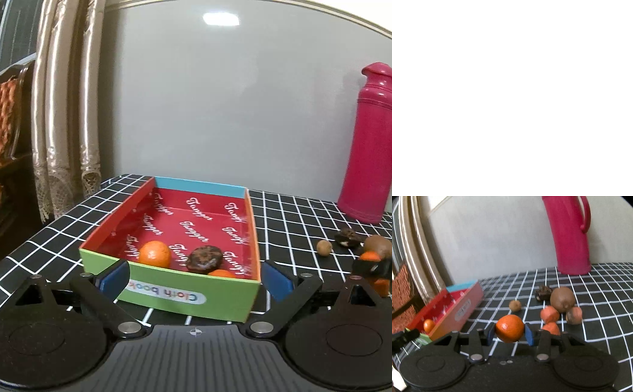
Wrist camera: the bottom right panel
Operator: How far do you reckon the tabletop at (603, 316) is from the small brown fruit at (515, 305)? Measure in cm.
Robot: roughly 19.1 cm
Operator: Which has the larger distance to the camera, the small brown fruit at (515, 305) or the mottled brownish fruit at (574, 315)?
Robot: the small brown fruit
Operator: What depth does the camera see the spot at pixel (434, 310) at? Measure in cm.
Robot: roughly 33.6 cm
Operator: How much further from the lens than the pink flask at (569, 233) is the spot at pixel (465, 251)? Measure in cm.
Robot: roughly 27.7 cm
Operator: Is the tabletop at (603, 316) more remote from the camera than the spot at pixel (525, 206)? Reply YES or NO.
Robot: NO
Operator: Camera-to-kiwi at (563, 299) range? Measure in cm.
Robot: roughly 18.5 cm
